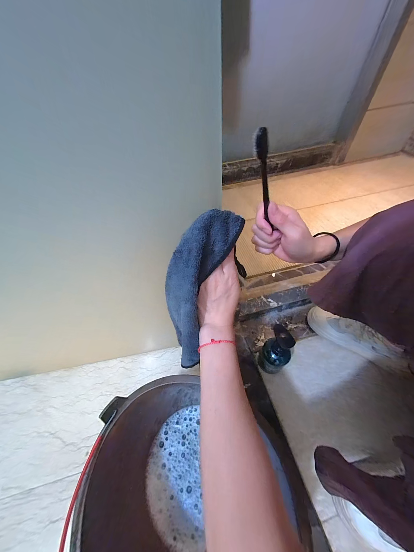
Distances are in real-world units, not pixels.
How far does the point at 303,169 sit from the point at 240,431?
4.704 ft

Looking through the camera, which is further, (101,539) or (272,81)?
(272,81)

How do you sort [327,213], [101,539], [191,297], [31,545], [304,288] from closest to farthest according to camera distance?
[191,297] < [101,539] < [31,545] < [304,288] < [327,213]

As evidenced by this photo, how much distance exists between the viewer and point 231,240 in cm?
21.2

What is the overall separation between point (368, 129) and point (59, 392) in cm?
197.3

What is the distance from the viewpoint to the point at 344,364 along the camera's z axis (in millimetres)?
467

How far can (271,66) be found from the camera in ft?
2.716

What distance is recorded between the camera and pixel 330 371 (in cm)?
46.0

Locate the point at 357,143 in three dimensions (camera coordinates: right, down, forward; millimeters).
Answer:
(982, -868, 1156)

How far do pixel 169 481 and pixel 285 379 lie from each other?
325mm

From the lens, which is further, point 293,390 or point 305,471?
point 293,390

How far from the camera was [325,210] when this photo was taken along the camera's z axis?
884mm

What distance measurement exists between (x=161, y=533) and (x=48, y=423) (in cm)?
34.2

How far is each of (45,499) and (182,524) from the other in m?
0.282

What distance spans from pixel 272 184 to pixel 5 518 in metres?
1.457

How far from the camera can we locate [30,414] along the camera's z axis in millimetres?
440

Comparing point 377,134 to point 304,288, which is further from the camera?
point 377,134

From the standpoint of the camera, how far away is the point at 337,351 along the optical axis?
1.604 ft

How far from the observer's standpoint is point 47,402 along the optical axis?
454mm

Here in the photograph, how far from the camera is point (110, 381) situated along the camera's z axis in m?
0.476

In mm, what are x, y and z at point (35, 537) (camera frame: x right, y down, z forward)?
(-306, 469, 317)

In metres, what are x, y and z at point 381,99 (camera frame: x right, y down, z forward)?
(0.995, -1.007, 1.009)

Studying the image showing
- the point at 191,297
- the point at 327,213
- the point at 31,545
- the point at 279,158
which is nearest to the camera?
the point at 191,297
